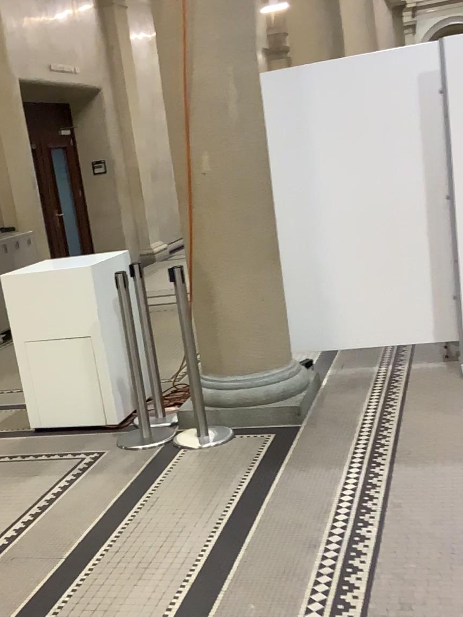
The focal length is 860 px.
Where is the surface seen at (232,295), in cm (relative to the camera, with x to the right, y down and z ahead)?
(0, -7, 471)

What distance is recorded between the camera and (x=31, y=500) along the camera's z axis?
4024 millimetres

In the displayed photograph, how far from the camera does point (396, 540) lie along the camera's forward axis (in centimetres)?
321

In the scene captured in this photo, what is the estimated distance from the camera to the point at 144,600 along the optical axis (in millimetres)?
2957

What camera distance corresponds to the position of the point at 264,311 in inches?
188

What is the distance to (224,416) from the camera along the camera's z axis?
16.0ft

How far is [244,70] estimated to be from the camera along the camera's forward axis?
4629 millimetres

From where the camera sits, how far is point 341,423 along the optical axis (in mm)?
4614

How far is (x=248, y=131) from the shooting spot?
463 cm

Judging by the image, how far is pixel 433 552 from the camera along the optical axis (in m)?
3.09

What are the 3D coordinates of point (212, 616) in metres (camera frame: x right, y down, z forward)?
(-0.06, 1.03, 2.81)
